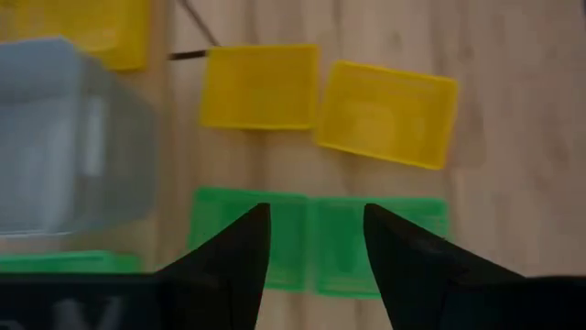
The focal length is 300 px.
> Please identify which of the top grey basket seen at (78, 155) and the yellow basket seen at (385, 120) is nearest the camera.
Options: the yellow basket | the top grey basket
the top grey basket
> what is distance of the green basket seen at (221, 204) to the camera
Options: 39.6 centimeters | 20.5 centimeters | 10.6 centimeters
39.6 centimeters
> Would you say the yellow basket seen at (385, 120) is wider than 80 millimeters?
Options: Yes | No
Yes
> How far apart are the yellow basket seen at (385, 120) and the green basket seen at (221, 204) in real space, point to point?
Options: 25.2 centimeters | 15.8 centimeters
25.2 centimeters
